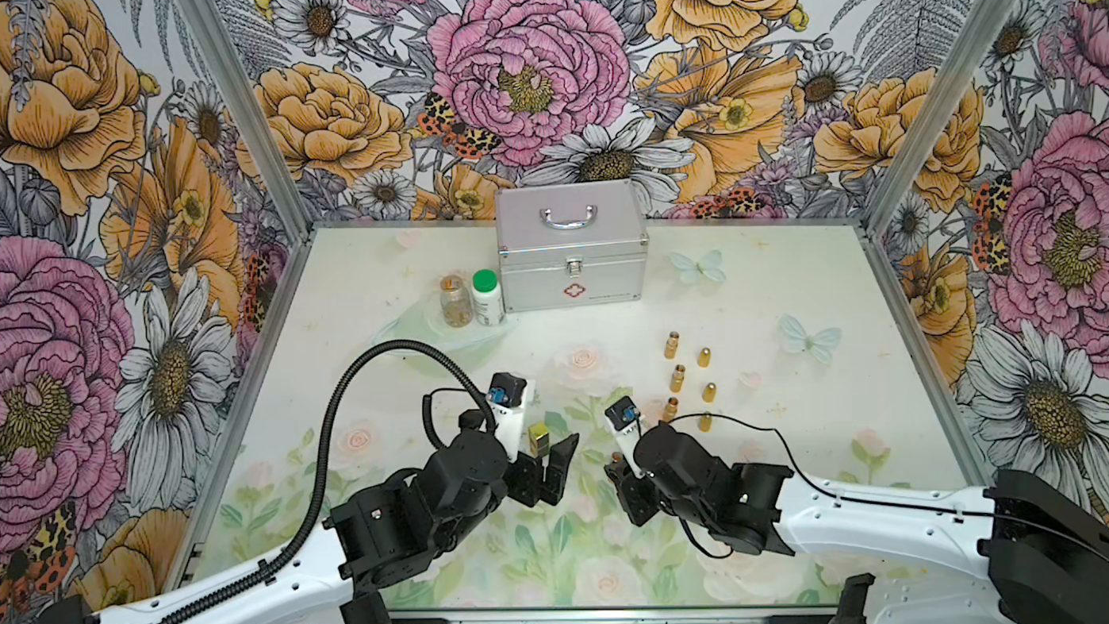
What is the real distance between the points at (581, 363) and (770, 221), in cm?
55.4
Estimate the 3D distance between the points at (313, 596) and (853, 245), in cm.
112.4
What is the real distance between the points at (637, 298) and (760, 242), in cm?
30.6
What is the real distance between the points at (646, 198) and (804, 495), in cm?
77.0
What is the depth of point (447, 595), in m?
0.800
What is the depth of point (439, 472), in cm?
54.0
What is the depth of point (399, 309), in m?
1.112
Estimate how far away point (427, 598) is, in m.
0.799
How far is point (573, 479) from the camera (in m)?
0.902
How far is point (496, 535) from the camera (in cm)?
84.8
